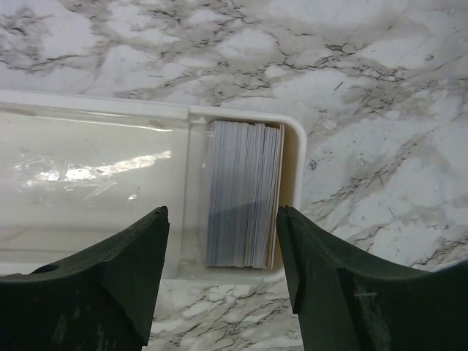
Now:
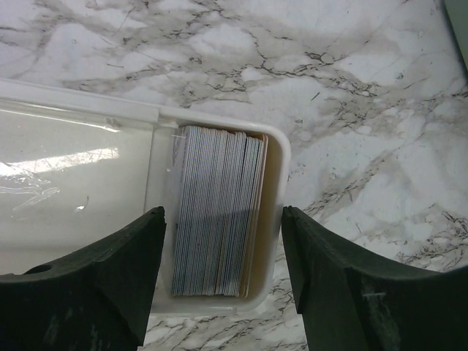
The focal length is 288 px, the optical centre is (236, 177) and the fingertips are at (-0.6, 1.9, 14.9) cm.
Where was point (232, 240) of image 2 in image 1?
[257, 223]
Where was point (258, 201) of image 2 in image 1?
[278, 188]
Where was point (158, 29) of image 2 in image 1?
[189, 41]
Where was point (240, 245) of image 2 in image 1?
[263, 227]
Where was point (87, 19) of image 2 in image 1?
[132, 40]
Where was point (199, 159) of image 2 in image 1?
[224, 150]
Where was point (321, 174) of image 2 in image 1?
[349, 160]
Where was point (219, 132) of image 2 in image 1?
[240, 125]
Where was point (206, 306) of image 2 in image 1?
[236, 275]
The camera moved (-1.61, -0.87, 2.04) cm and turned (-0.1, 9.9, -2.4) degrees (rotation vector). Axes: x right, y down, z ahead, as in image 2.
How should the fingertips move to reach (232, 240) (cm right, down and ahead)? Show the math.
In image 1: (257, 223)
Lens distortion: small
With the camera's turn undone = (257, 223) rotated by (0.1, -9.9, 2.4) degrees = (205, 222)
Disparity in x = 205 - 232 = -27 px
Pixels from centre = 205 - 236 = -31 px
Depth = (focal length · move right - pixels from centre · move ahead) / disparity = (288 · (-1.61) - (-31) · 2.04) / (-27) = (-463.68 - (-63.24)) / (-27) = -400.44 / (-27) = 14.8 cm
Right of the camera = (x - centre x) · depth / focal length = (232 - 236) · 14.8 / 288 = -0.2 cm
Down from the camera = (y - centre y) · depth / focal length = (240 - 177) · 14.8 / 288 = 3.2 cm
From the fingertips = (right, down, depth) - fingertips = (-0.2, 3.2, 14.8) - (-0.6, 1.9, 14.9) = (0.4, 1.3, -0.1) cm
Would closing now pinch that exact spot? yes
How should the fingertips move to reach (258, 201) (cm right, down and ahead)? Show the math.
In image 1: (278, 188)
Lens distortion: small
With the camera's turn undone = (278, 188) rotated by (0.1, -9.9, 2.4) degrees = (227, 188)
Disparity in x = 227 - 258 = -31 px
Pixels from centre = 227 - 236 = -9 px
Depth = (focal length · move right - pixels from centre · move ahead) / disparity = (288 · (-1.61) - (-9) · 2.04) / (-31) = (-463.68 - (-18.36)) / (-31) = -445.32 / (-31) = 14.4 cm
Right of the camera = (x - centre x) · depth / focal length = (258 - 236) · 14.4 / 288 = 1.1 cm
Down from the camera = (y - centre y) · depth / focal length = (201 - 177) · 14.4 / 288 = 1.2 cm
From the fingertips = (right, down, depth) - fingertips = (1.1, 1.2, 14.4) - (-0.6, 1.9, 14.9) = (1.7, -0.7, -0.5) cm
Would closing now pinch that exact spot? yes
